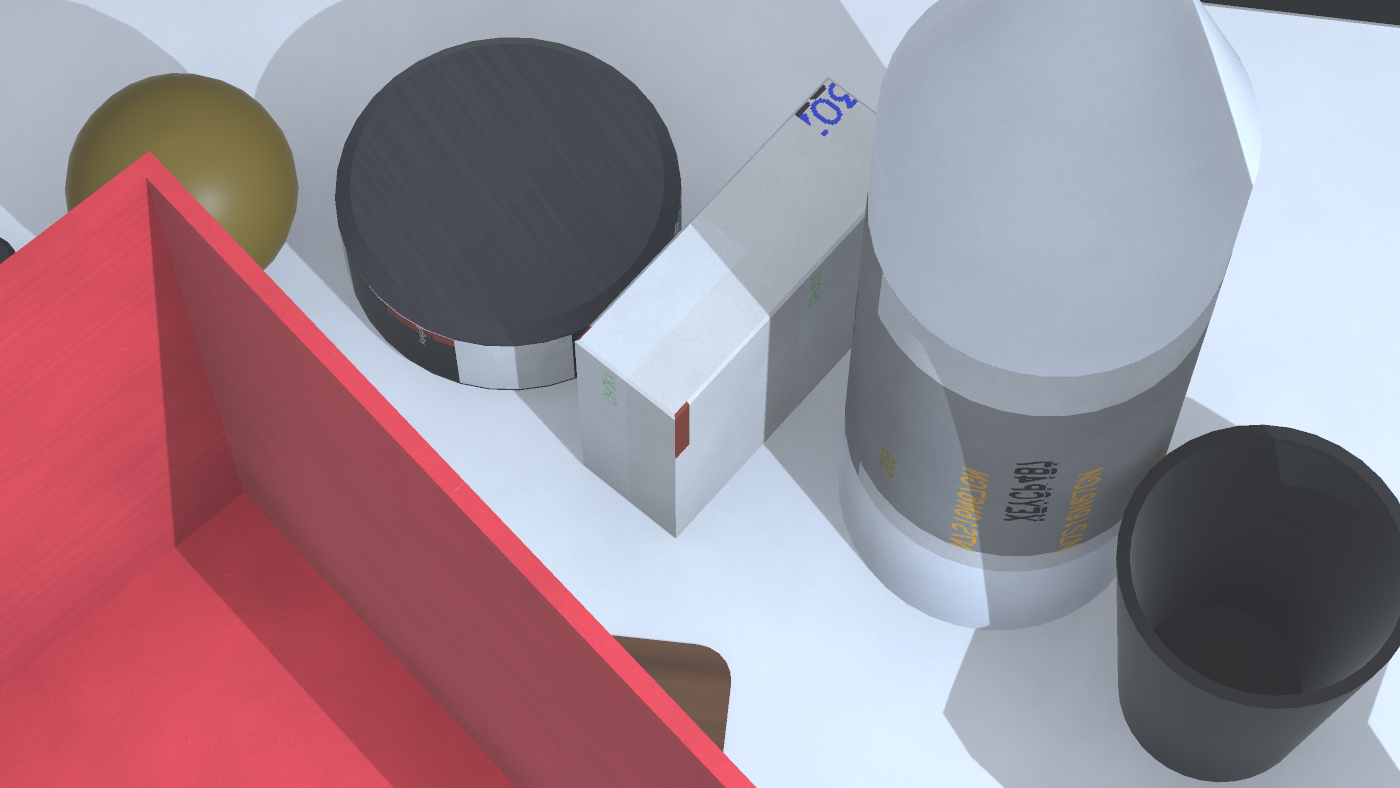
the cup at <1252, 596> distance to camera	82.7 centimetres
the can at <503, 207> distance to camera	84.2 centimetres
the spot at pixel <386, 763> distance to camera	81.8 centimetres
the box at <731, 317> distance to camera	78.7 centimetres
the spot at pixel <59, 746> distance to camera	81.9 centimetres
